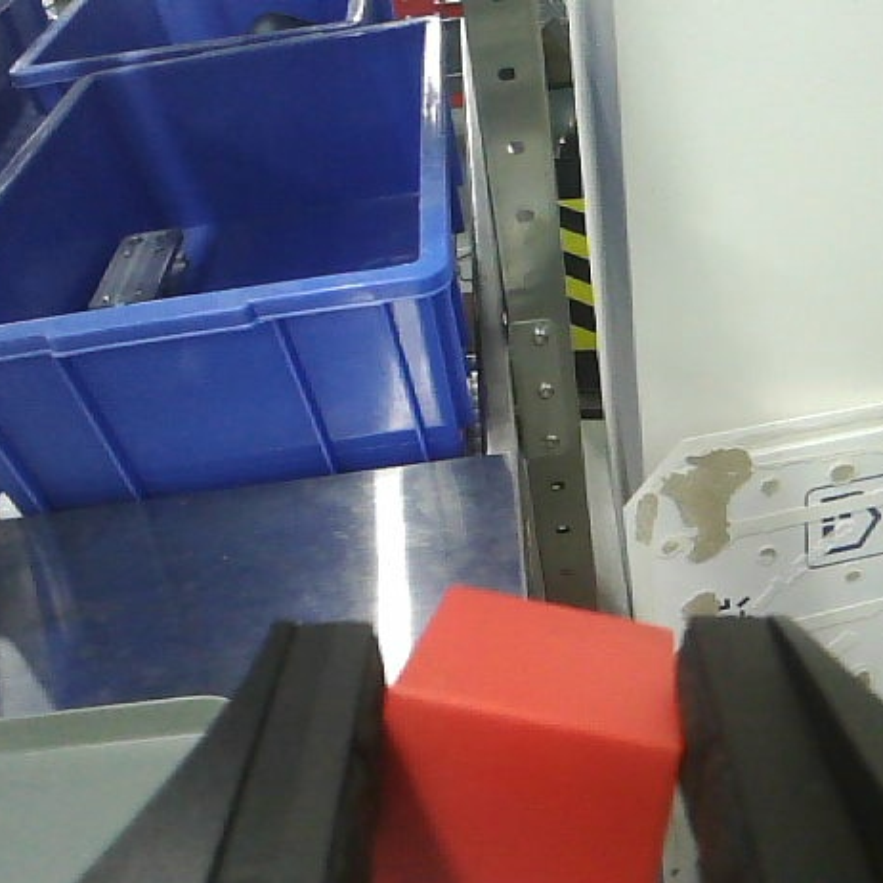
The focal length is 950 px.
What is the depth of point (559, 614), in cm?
11.3
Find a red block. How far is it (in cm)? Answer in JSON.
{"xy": [536, 734], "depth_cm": 9.2}
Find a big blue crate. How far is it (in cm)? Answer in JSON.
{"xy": [306, 354], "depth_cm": 60.9}
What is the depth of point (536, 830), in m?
0.097
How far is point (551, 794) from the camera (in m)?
0.095
